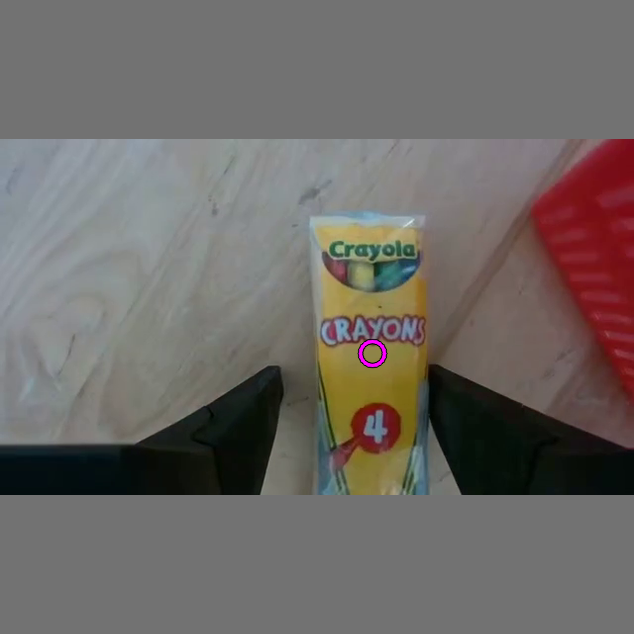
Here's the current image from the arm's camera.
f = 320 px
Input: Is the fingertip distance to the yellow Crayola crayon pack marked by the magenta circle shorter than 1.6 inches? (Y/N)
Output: Y.
